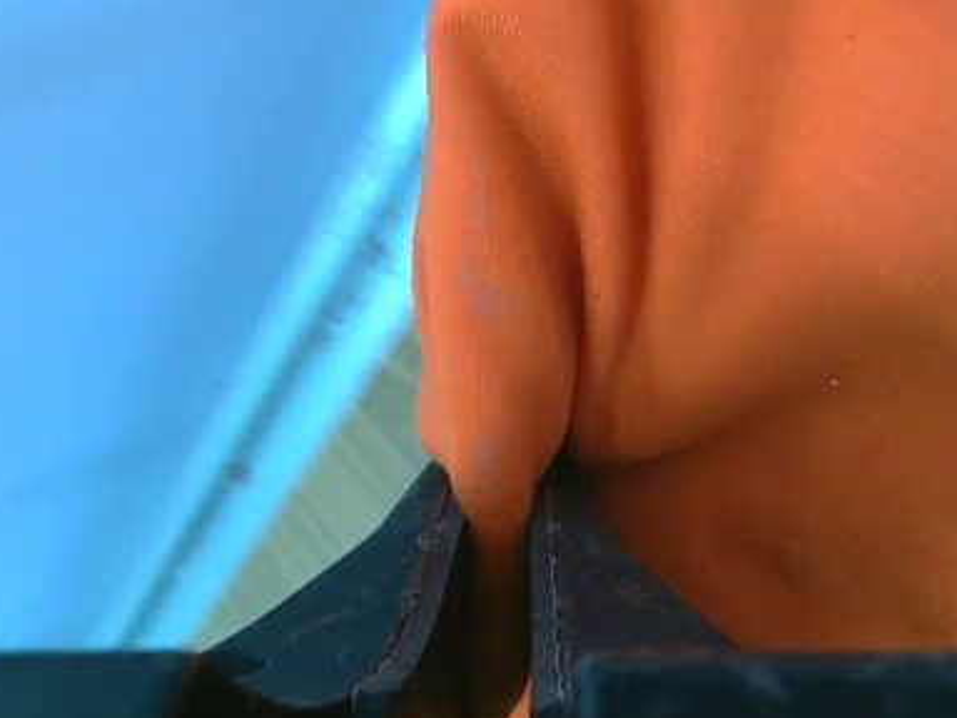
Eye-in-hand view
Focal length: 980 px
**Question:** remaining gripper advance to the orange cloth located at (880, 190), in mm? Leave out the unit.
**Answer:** 6

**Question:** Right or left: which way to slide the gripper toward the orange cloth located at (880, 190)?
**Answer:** right

